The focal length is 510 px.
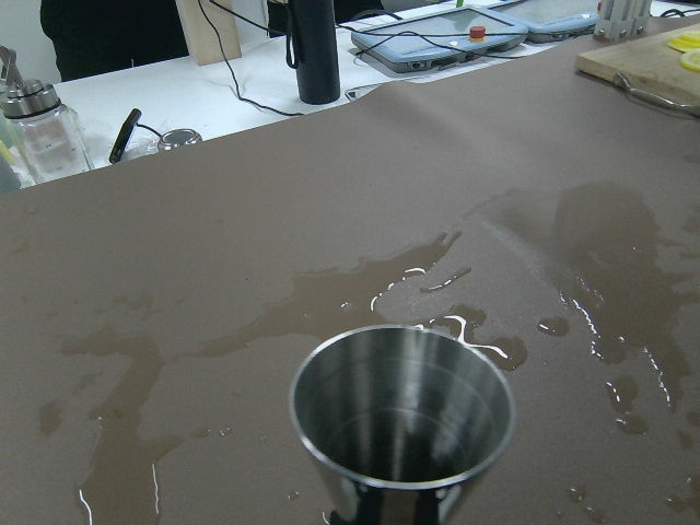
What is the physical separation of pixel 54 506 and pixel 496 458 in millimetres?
208

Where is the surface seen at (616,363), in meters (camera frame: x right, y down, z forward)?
(0.142, 0.053, 0.272)

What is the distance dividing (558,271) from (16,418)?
0.33m

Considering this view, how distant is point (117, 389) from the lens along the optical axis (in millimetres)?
280

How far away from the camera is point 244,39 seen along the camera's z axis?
3.723 feet

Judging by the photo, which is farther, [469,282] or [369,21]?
[369,21]

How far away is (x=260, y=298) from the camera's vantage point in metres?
0.33

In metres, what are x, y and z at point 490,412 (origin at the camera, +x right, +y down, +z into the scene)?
(0.044, 0.047, 0.161)

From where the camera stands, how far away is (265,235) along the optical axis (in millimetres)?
384

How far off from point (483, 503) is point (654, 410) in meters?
0.10

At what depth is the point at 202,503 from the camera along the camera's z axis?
228 mm

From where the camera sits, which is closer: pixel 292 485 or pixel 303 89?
pixel 292 485

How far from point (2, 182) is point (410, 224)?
0.41m

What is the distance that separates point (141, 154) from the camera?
73.2 centimetres

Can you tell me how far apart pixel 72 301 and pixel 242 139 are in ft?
0.80

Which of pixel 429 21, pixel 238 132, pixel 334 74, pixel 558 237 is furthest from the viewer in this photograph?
pixel 429 21

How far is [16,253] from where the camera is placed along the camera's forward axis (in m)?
0.39

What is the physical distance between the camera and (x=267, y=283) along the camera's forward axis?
34.1cm

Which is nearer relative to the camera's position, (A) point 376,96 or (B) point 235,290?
(B) point 235,290

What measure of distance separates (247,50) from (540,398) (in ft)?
3.49

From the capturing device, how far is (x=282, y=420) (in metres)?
0.26

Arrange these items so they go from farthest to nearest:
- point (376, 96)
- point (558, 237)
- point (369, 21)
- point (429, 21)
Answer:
point (369, 21) → point (429, 21) → point (376, 96) → point (558, 237)

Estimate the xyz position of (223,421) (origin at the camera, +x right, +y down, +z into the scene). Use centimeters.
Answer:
(-6.5, 8.0, 26.0)
